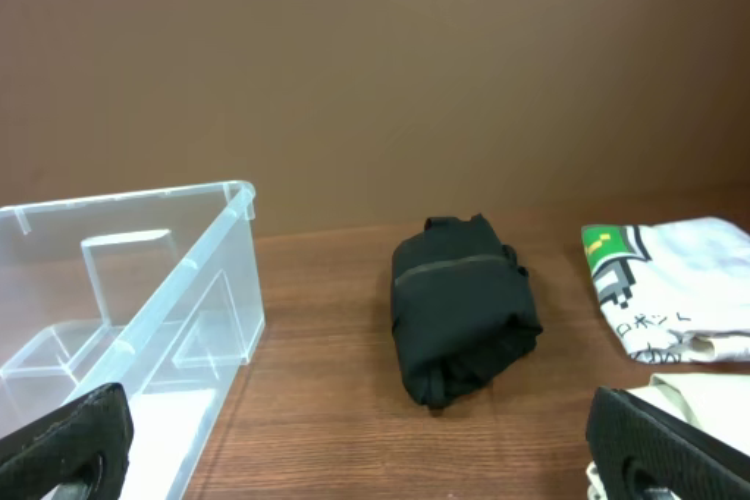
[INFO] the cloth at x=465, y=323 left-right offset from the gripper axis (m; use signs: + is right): +0.062
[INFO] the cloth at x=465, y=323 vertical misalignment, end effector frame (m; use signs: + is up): -0.115
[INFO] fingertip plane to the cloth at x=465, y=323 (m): 0.194
